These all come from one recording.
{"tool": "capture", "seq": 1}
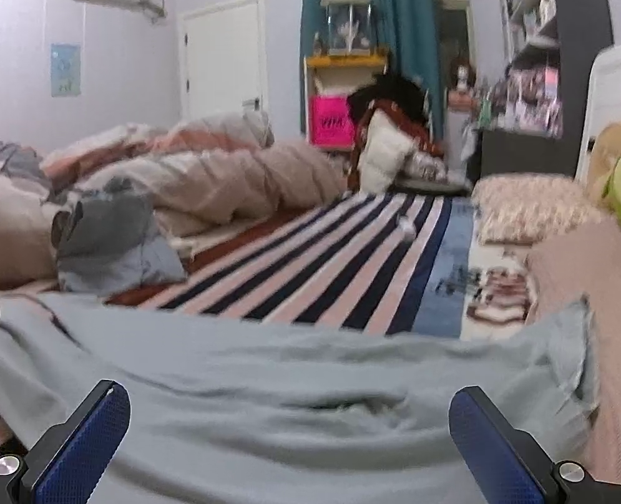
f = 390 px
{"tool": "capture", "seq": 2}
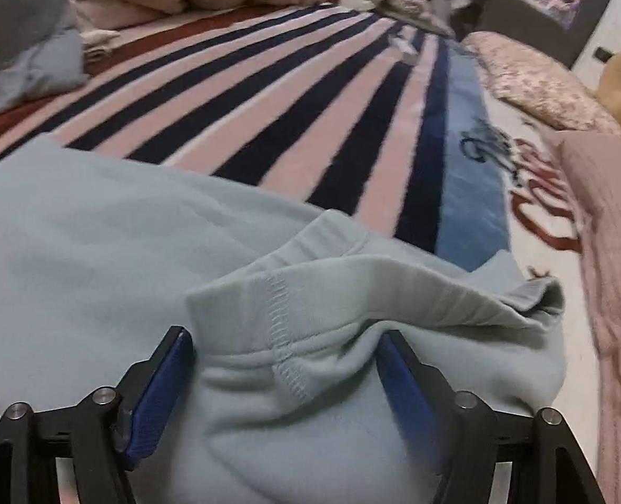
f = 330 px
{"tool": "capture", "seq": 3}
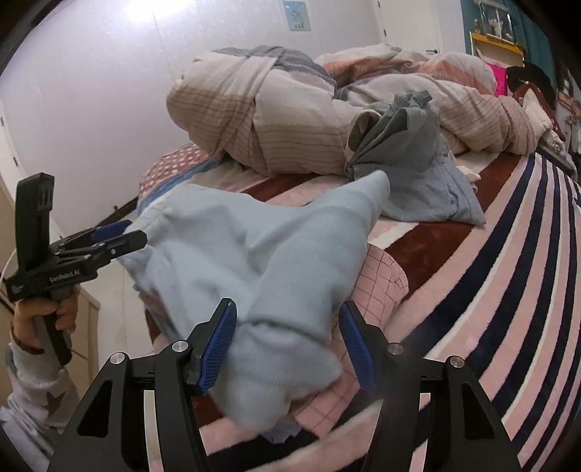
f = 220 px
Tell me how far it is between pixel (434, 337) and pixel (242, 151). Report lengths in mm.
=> 453 millimeters
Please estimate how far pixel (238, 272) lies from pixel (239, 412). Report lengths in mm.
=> 102 millimeters
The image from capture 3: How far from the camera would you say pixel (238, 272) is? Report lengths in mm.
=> 166 millimeters
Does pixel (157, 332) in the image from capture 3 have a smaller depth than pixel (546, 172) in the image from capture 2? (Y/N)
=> Y
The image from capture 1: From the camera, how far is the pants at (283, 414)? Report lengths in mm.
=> 305 millimeters
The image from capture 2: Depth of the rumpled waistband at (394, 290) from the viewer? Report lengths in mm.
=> 120 millimeters
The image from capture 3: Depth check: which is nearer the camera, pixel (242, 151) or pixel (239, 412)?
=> Pixel (239, 412)
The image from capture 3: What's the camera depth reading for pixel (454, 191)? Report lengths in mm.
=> 291 millimeters
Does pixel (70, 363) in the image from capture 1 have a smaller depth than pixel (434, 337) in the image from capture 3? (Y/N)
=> N
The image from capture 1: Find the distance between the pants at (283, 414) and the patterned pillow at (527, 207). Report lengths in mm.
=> 789 millimeters
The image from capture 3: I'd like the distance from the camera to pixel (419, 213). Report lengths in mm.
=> 309 millimeters
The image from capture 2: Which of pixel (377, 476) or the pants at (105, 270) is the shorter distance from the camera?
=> Pixel (377, 476)
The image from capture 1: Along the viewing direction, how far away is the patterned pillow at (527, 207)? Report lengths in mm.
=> 819 millimeters
